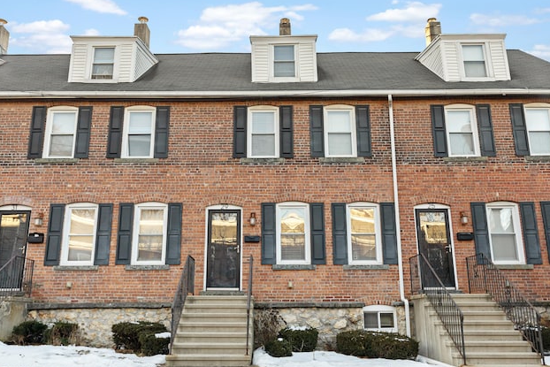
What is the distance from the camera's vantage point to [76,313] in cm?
1094

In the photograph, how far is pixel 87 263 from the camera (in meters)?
11.4

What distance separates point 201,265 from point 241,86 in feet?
16.0

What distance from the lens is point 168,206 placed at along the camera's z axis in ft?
38.4

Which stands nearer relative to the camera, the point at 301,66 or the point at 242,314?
the point at 242,314

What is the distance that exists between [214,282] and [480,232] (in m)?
6.55

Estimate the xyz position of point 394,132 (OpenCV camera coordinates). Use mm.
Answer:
(3073, -1316, 12223)

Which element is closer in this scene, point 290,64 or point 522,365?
point 522,365

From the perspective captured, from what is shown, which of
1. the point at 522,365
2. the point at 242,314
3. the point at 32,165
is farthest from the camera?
the point at 32,165

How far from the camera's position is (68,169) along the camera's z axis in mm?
11878

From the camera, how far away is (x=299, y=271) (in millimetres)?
11296

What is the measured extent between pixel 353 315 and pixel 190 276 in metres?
3.87

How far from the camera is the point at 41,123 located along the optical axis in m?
12.2

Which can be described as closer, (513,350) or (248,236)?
(513,350)

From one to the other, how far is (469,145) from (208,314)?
777 cm

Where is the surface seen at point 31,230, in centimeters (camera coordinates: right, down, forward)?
(-593, 114, 1153)

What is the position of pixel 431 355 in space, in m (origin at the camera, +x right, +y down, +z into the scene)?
(3.19, 3.53, 9.75)

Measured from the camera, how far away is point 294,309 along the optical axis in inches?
432

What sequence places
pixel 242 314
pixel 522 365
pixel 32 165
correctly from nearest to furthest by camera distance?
pixel 522 365
pixel 242 314
pixel 32 165

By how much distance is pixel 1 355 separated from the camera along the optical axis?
855 cm

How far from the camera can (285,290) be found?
440 inches

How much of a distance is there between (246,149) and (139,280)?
412cm

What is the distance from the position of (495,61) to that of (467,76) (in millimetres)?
895
